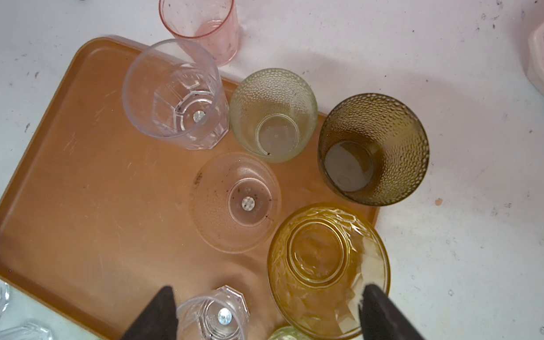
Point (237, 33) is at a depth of 31.6cm.
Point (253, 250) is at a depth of 30.7cm.
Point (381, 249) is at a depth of 21.3cm.
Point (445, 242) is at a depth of 29.7cm.
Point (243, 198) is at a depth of 31.0cm.
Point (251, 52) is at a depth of 33.4cm.
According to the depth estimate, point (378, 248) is 21.7cm from the camera.
